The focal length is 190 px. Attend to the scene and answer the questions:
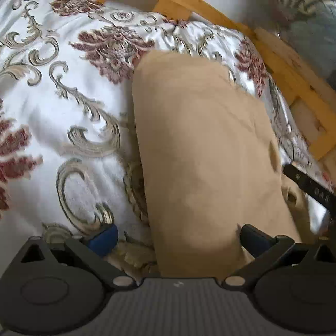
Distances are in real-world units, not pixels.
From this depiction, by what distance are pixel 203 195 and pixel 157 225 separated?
0.142ft

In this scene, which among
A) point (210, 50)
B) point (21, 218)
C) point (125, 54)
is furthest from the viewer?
point (210, 50)

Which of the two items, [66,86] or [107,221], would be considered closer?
[107,221]

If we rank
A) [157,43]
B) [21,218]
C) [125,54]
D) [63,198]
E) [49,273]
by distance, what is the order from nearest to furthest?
1. [49,273]
2. [21,218]
3. [63,198]
4. [125,54]
5. [157,43]

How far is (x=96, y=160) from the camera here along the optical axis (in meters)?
0.171

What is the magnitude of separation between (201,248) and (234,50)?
523 millimetres

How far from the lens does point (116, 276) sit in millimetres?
61

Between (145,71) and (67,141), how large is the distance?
0.124 meters

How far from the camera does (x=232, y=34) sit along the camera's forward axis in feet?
1.522

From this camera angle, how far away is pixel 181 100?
0.176m

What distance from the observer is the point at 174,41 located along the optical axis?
1.234 feet

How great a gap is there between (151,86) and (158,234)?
149mm

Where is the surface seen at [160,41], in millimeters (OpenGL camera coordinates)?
(-20, 273, -347)

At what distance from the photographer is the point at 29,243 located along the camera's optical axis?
7.4 centimetres

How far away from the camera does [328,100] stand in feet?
1.252

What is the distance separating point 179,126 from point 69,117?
0.399 ft

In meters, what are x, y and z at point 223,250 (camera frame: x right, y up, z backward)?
(0.039, -0.058, -0.122)

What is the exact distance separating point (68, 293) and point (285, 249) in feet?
0.308

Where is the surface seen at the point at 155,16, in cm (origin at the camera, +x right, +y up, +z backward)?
(-4.3, 44.0, -42.3)

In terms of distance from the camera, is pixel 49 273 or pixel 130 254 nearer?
pixel 49 273

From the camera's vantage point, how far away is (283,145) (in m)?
0.371

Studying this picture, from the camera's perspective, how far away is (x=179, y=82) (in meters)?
0.193

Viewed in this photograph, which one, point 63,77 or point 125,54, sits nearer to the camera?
point 63,77
